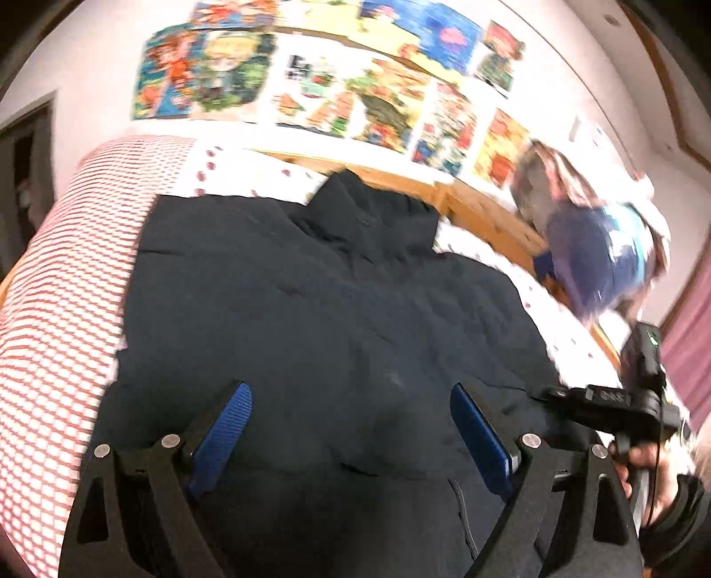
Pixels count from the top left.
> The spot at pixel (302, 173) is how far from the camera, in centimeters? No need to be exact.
45 centimeters.
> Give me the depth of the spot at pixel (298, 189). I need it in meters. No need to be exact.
Approximately 0.43 meters.
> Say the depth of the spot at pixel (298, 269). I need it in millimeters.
Close to 288 millimeters.
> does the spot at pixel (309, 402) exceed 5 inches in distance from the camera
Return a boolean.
true
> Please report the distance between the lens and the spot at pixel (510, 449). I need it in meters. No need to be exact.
Around 0.06 meters.
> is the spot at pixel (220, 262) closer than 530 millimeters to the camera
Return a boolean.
true
